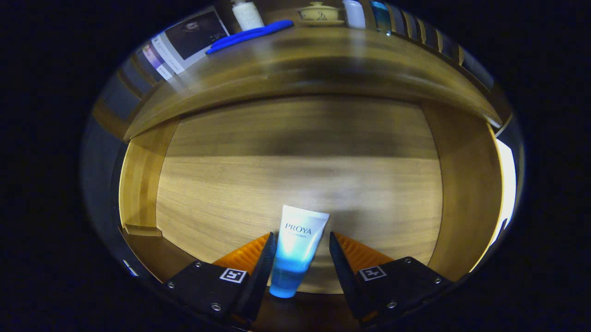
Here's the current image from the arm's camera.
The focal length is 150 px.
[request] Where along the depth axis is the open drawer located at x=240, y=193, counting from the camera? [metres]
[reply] About 0.177 m from the camera.
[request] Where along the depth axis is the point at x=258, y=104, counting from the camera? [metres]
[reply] About 0.221 m from the camera.
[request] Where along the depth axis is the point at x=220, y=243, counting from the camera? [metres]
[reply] About 0.159 m from the camera.
